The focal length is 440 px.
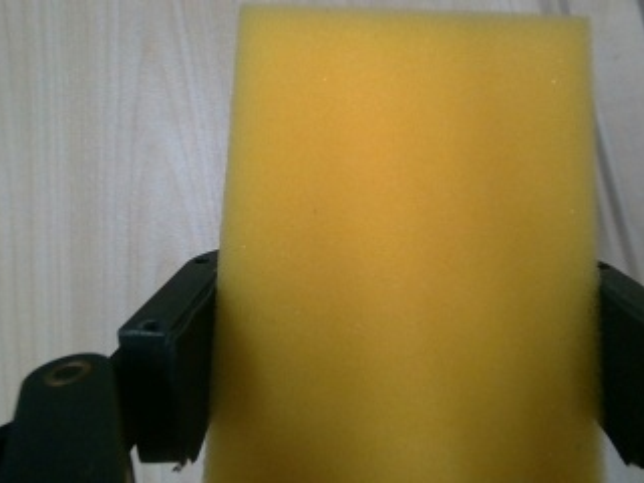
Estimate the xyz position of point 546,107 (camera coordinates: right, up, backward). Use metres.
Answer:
(0.038, 0.023, -0.072)

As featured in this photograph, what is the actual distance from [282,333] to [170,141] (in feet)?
0.39

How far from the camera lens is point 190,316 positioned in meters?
0.07

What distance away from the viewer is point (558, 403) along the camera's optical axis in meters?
0.07

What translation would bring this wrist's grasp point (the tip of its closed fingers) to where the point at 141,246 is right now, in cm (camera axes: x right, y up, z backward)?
(-8.1, 0.5, -5.1)

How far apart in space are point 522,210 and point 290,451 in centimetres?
5.5

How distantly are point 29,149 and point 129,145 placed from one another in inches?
1.59

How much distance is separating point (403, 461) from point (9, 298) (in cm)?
15.9

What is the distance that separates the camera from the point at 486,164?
2.79 inches

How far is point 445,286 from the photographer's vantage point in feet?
0.23

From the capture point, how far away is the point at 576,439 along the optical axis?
0.229 ft

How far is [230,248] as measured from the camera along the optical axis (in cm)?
7.6

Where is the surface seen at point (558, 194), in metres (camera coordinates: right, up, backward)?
(0.040, 0.008, -0.071)

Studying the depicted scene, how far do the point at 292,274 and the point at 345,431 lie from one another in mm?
27

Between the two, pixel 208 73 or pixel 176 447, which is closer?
pixel 176 447

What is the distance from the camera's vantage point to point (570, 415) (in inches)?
2.75

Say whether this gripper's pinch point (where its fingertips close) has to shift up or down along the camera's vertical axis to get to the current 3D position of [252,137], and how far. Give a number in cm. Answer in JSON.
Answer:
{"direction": "up", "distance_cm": 2.4}

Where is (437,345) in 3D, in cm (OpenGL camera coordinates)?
(1.9, -1.7, -7.0)

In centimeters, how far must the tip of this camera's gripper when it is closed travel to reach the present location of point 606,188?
9.1

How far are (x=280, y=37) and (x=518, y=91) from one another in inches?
1.64

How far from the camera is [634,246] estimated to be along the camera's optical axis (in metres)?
0.14

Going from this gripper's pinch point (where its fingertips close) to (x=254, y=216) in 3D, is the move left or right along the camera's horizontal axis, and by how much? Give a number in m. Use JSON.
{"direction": "left", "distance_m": 0.027}

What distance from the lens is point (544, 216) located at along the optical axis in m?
0.07

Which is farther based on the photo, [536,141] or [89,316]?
[89,316]
